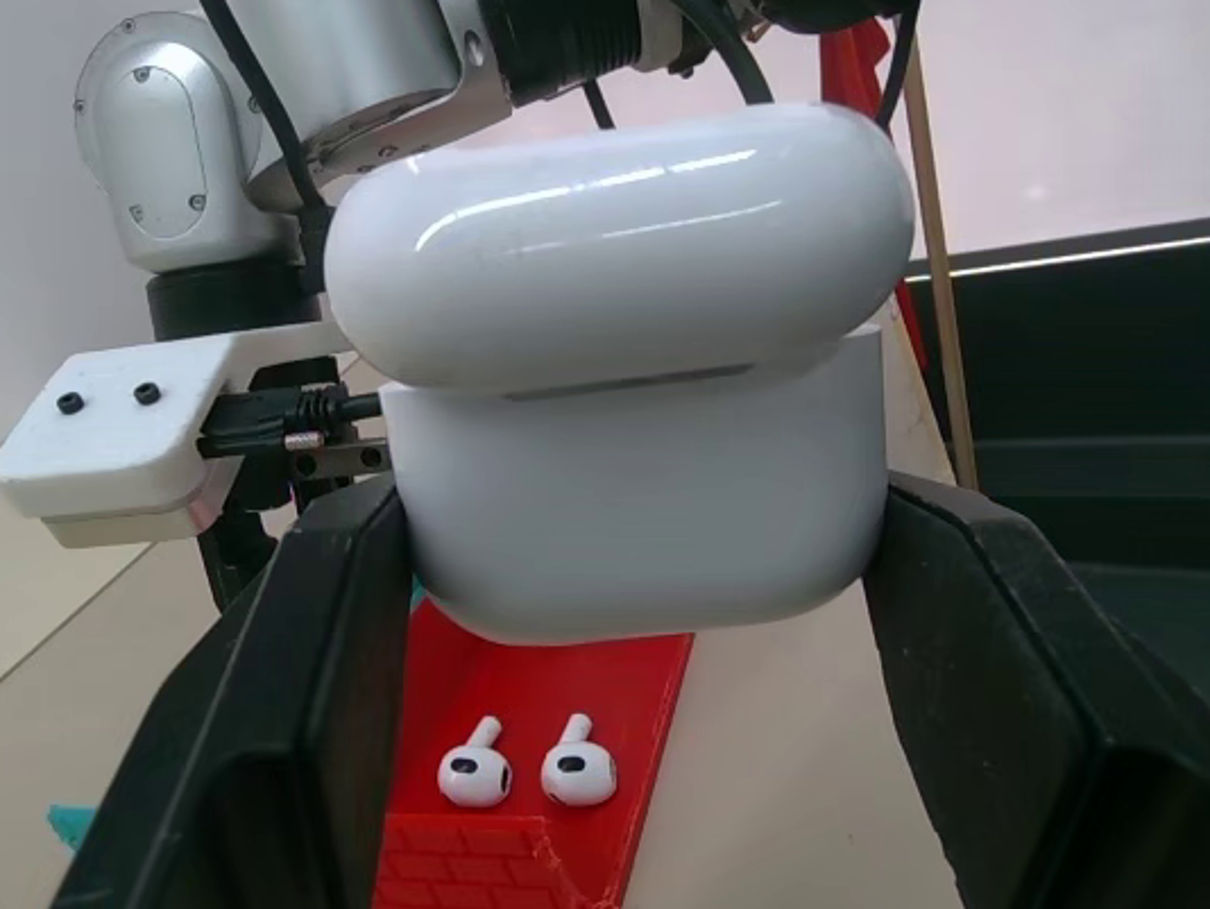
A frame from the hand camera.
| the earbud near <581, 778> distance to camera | 21 cm |
